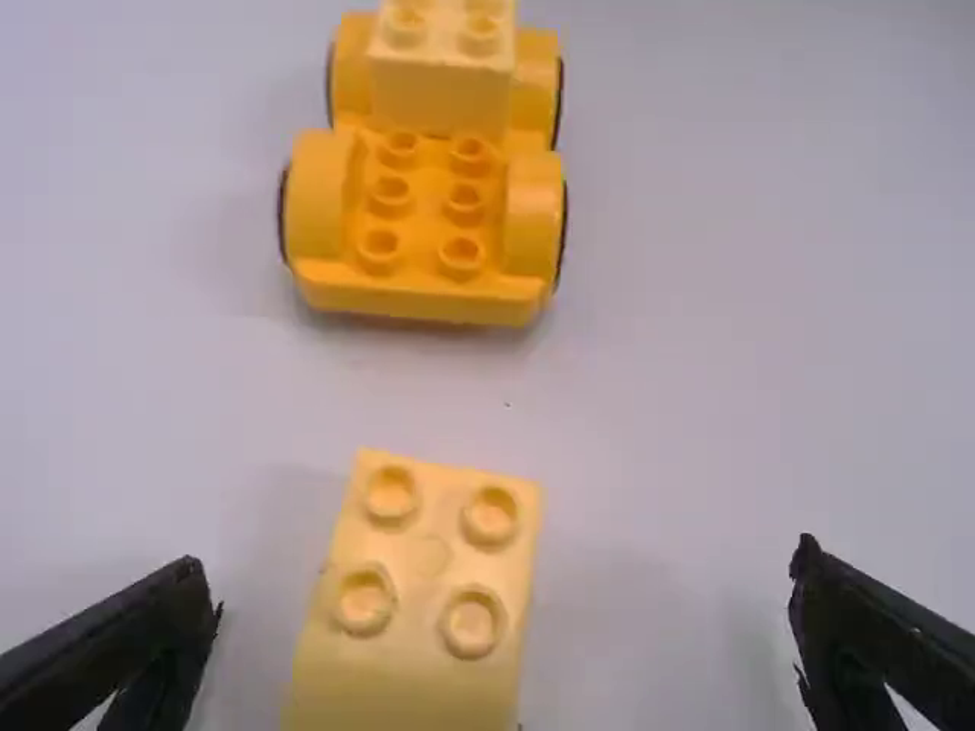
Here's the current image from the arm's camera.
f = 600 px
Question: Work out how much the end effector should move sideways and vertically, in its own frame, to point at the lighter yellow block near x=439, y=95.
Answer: Left 1.4 centimetres and up 7.0 centimetres.

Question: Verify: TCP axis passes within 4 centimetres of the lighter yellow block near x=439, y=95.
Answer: No.

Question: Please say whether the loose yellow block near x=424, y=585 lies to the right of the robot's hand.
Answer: No.

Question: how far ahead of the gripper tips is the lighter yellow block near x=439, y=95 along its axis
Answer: 7.7 centimetres.

